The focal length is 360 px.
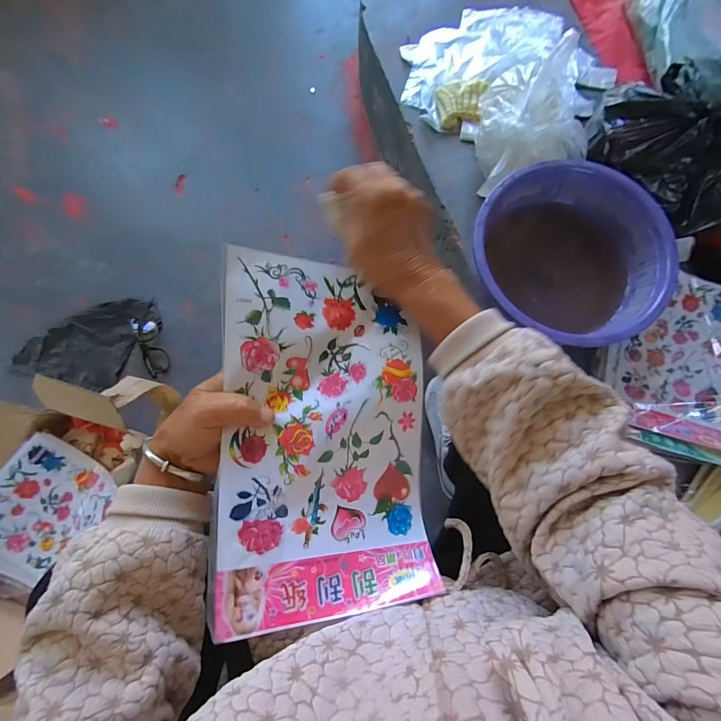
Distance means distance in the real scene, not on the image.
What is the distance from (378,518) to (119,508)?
0.193 m

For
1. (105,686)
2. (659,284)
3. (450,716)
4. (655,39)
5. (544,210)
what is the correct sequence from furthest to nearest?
(655,39)
(544,210)
(659,284)
(105,686)
(450,716)

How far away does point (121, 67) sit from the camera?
3.276 feet

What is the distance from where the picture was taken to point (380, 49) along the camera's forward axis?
76.6 centimetres

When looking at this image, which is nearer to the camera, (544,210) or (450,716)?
(450,716)

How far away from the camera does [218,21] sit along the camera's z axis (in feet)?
3.500

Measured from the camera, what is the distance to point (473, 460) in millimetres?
300

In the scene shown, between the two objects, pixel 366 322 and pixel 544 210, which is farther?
pixel 544 210

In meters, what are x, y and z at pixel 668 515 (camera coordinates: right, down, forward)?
(0.183, 0.093, 0.215)

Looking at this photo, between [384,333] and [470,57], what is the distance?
730mm

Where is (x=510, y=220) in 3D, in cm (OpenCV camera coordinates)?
(23.6, -21.8, 59.4)

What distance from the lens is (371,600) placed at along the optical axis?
0.255 m

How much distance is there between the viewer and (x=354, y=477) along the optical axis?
29.3 centimetres

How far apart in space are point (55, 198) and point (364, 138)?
751 mm

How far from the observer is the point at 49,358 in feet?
2.529

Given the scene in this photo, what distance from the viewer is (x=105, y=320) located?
30.49 inches

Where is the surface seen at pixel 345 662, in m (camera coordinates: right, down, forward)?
(-0.009, 0.183, 0.210)

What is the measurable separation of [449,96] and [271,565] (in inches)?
32.17

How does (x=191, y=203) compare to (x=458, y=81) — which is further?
(x=191, y=203)

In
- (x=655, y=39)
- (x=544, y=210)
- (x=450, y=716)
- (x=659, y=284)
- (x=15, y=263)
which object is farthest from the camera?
(x=15, y=263)

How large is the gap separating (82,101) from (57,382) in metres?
0.878

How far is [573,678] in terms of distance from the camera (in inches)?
6.31

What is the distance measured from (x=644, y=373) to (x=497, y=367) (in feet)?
1.627
